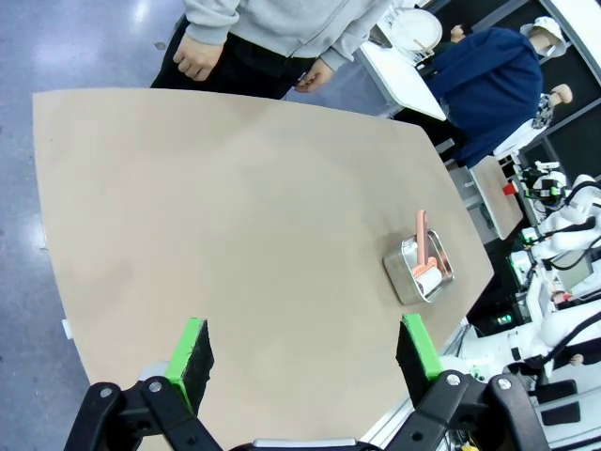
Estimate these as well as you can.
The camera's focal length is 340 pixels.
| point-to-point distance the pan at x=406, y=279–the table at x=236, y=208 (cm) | 33.3 |
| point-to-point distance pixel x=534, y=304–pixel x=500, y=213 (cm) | 64.8 |
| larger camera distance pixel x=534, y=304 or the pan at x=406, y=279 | pixel x=534, y=304 |
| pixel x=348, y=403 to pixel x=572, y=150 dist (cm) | 478.4 |
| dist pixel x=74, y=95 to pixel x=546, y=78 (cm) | 495.2 |
